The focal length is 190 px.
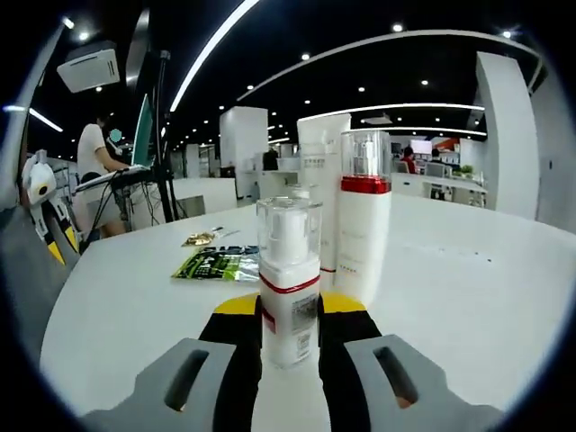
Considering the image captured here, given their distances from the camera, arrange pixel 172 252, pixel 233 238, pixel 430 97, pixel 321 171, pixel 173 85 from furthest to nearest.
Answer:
1. pixel 430 97
2. pixel 173 85
3. pixel 233 238
4. pixel 172 252
5. pixel 321 171

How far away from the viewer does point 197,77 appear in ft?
9.112

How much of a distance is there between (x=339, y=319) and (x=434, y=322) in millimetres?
135

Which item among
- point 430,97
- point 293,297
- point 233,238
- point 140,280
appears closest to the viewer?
point 293,297

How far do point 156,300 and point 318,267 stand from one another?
0.206 metres

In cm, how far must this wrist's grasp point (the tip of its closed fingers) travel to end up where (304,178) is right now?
10.2

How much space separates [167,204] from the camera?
666 mm

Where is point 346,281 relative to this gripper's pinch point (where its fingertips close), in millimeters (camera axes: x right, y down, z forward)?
(39, 6, 27)

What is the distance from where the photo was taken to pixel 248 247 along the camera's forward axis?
319 millimetres

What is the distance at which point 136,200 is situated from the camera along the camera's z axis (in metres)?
1.381

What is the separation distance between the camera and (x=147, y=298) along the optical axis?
0.168 metres

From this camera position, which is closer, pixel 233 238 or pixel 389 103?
pixel 233 238

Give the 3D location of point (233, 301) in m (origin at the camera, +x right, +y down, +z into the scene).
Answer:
(-0.030, 0.048, 0.091)

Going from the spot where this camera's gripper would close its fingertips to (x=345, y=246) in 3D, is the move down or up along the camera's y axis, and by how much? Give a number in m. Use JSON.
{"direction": "up", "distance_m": 0.028}

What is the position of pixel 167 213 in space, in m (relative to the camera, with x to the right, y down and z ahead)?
(-0.499, 0.008, 0.669)

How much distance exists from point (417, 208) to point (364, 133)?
552 mm

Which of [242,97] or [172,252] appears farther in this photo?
[242,97]

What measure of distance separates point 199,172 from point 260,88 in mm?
2923

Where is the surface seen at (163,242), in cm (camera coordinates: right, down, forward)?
(-27.5, 6.7, 34.6)

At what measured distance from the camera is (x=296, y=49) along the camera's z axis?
2196mm

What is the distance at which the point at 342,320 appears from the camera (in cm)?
7.5

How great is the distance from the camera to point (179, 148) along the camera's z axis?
4813mm

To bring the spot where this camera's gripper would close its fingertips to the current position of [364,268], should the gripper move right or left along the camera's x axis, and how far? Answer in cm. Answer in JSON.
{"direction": "right", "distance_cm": 5.1}

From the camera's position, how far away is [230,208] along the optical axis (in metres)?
2.086

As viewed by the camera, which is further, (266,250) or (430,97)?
(430,97)

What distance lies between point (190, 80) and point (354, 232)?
3.641m

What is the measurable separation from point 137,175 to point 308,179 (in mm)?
609
